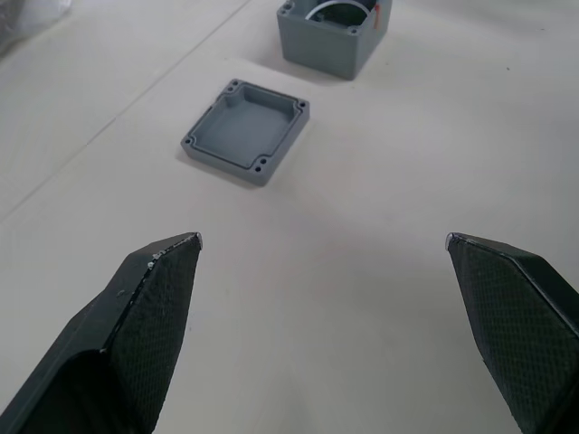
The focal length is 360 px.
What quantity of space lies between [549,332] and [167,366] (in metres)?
0.07

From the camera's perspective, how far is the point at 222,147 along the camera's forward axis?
27.7cm

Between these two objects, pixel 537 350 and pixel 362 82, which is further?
pixel 362 82

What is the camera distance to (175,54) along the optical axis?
0.34 meters

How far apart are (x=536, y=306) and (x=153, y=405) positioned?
7.5 cm

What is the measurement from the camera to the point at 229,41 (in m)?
0.34

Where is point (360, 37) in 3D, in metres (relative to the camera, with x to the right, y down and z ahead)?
(0.055, -0.139, 0.274)

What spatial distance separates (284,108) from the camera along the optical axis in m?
0.29

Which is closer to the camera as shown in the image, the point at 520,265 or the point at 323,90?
the point at 520,265

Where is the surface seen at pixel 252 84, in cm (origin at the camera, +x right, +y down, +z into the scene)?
(-3.1, -11.0, 29.6)

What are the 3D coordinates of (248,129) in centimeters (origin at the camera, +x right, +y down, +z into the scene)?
(-3.3, -6.9, 28.5)

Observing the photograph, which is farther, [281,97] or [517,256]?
[281,97]

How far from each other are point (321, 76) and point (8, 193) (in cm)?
27.3

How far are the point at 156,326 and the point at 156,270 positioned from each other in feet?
0.04

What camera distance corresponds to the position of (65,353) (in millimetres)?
55

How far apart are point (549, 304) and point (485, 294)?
2.0 cm

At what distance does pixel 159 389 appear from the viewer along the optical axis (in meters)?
0.07

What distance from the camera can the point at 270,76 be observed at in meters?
0.31

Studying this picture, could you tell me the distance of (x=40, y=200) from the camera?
273mm

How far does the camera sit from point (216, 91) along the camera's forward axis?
0.31 meters

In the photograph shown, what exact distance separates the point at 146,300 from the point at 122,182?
233 mm
